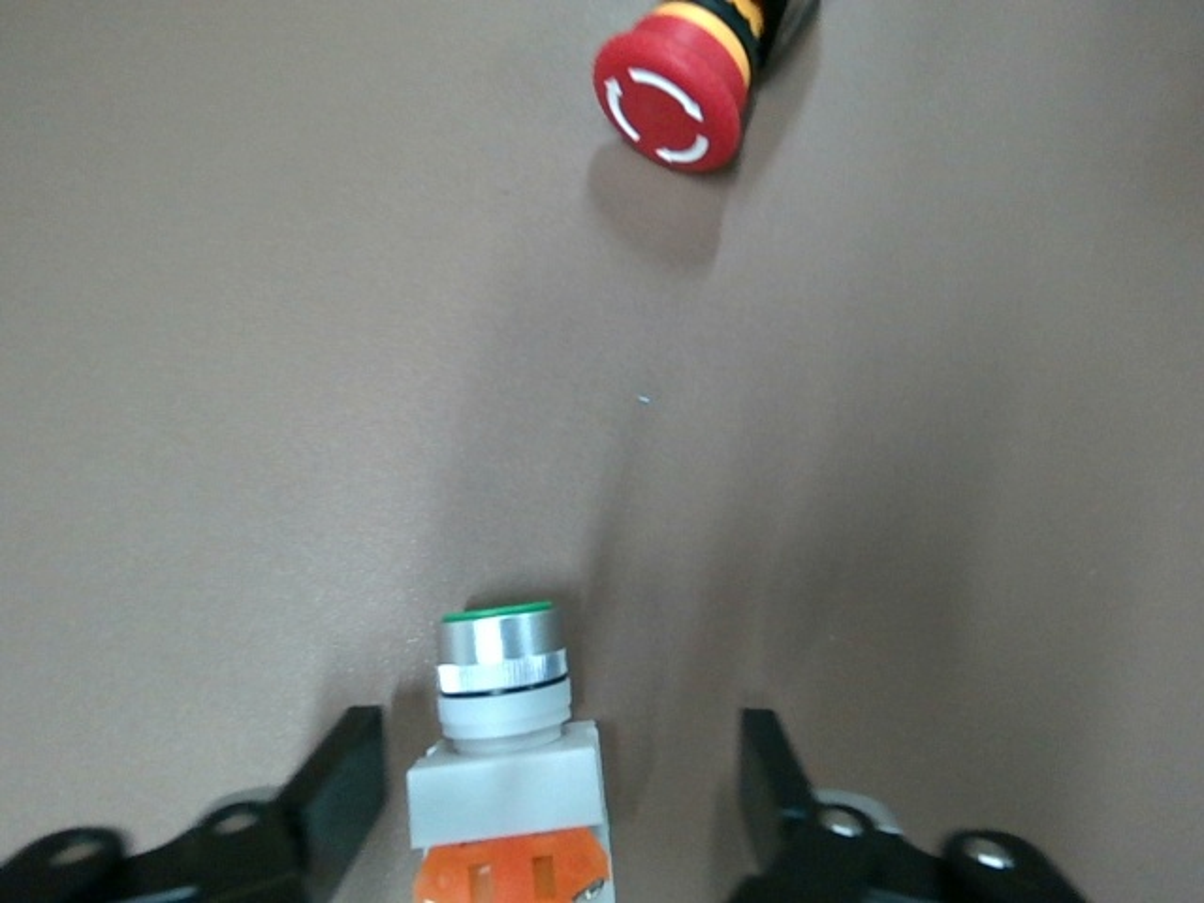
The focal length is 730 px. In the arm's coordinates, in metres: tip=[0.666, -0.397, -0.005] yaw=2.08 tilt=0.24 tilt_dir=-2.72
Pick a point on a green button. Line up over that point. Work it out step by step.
Green button: pixel (501, 700)
Spot straight below the gripper: (562, 735)
Offset right in the image ≈ -0.011 m
Offset up in the image ≈ 0.012 m
Image right, in the arm's axes = (cos(yaw), sin(yaw)) = (cos(2.08), sin(2.08)) = (-0.487, 0.873)
Image up, in the arm's axes = (-sin(yaw), cos(yaw)) = (-0.873, -0.487)
Move = offset right × image right + offset up × image up = -0.011 × (-0.487, 0.873) + 0.012 × (-0.873, -0.487) = (-0.005, -0.015) m
New position = tip + move = (0.666, -0.397) + (-0.005, -0.015) = (0.661, -0.412) m
Distance to move = √((-0.005)² + (-0.015)²) = 0.016 m
Lined up before moving (within 0.02 m)? 0.016 < 0.02, so yes
